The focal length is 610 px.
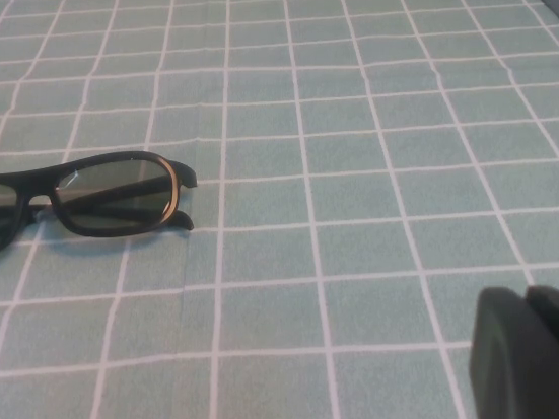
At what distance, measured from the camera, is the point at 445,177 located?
358mm

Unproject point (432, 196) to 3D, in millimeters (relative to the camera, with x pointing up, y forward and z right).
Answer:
(7, 347, 87)

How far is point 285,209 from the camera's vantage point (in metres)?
0.346

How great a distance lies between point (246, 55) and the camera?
48.0 cm

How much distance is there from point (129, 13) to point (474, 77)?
0.983 feet

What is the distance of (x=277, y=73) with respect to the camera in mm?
456

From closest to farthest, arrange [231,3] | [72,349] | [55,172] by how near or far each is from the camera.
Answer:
[72,349]
[55,172]
[231,3]

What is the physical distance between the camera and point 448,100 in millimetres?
417

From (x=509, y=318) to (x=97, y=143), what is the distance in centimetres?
34.9

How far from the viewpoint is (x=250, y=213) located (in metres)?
0.345

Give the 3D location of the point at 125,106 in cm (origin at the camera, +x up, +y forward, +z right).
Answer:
(7.2, 43.5, -10.8)

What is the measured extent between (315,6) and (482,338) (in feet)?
1.538

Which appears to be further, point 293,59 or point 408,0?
point 408,0

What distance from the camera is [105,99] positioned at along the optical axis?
0.443 m

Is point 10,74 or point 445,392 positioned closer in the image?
point 445,392

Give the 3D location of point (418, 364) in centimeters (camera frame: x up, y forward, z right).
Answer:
(-6.8, 26.6, 6.0)

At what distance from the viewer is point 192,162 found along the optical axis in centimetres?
38.3

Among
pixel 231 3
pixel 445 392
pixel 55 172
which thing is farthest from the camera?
pixel 231 3

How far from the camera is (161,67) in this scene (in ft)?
1.551

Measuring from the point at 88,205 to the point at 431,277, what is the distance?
0.187 meters

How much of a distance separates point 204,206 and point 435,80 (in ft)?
0.646

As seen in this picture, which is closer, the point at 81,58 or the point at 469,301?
the point at 469,301

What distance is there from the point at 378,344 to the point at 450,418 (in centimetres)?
4.4
